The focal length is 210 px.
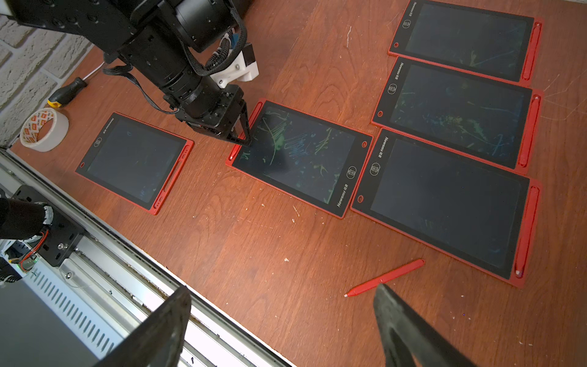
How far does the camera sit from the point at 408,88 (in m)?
0.36

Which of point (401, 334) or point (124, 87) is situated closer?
point (401, 334)

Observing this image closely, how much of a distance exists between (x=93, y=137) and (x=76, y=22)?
0.33m

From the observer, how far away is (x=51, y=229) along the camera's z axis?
0.37m

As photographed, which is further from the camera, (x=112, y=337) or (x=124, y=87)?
(x=124, y=87)

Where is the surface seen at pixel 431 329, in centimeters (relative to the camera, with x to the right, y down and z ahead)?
(4.9, 4.6, 6.9)

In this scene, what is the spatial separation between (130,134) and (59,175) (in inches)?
6.27

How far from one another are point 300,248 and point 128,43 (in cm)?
30.1

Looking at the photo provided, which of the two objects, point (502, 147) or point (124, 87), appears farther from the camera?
point (124, 87)

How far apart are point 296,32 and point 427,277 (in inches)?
18.38

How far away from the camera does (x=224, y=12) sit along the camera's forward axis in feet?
0.68

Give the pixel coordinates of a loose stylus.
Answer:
[384,279]

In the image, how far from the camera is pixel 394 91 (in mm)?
359

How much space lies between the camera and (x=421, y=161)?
12.60 inches

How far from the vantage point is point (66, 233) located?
1.187 feet

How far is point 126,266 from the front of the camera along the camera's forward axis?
343 mm

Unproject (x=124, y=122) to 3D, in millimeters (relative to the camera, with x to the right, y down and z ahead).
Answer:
(-334, -113, 423)

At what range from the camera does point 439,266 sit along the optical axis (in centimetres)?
27.9
